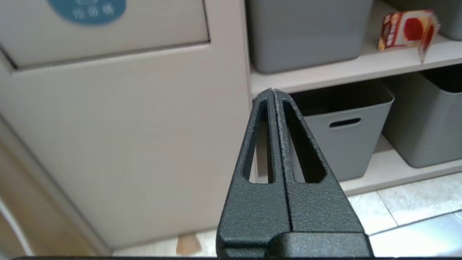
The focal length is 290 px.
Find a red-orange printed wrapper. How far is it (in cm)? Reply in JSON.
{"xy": [411, 27], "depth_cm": 62.0}
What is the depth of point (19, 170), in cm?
48.6
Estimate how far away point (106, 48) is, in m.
0.439
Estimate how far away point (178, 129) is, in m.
0.546
